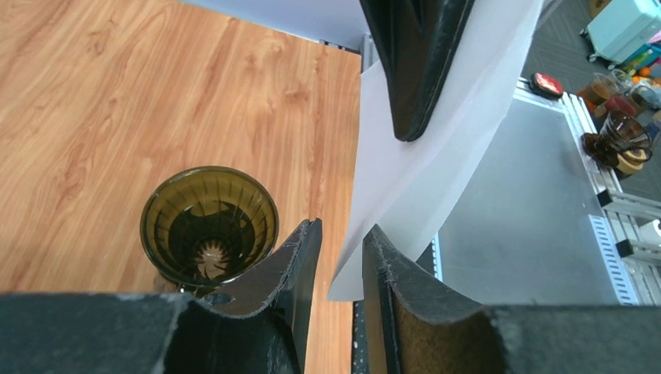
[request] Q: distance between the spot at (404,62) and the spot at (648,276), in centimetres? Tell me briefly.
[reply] About 78.9 centimeters.
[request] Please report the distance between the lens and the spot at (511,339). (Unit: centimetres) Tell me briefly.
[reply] About 3.2 centimeters from the camera.
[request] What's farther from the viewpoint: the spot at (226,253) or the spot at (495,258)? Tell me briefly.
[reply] The spot at (495,258) sits farther back.
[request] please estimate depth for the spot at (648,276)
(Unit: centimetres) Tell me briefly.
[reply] Estimated at 65.5 centimeters.
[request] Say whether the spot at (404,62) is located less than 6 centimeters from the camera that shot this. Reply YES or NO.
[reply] NO.
